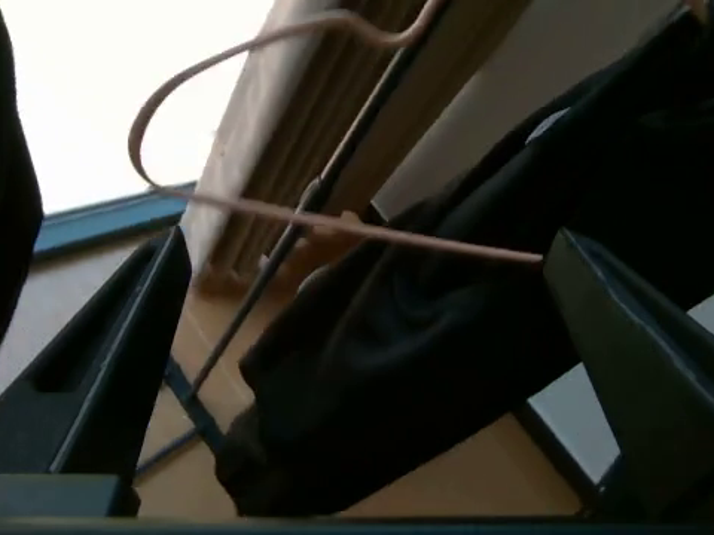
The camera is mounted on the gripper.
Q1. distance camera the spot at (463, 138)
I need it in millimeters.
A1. 1474mm

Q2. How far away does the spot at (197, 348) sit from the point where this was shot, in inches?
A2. 51.1in

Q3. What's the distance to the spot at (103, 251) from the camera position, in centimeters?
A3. 130.9cm

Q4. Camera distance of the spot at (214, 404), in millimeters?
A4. 1238mm

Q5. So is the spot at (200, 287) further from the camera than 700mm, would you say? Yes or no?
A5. yes

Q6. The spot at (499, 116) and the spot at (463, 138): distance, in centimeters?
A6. 13.2cm

